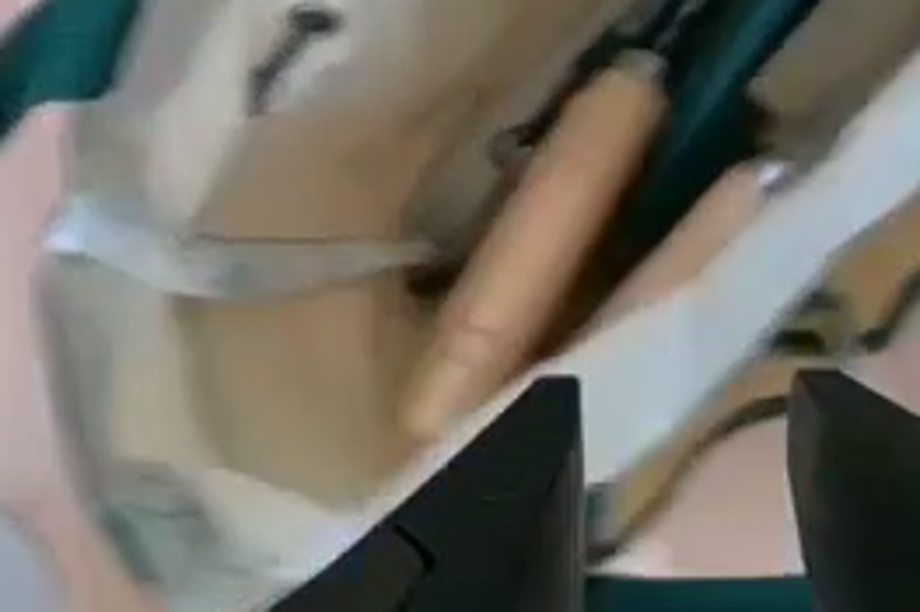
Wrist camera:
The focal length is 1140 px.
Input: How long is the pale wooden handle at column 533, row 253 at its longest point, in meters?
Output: 0.095 m.
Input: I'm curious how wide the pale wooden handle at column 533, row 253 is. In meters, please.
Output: 0.021 m.
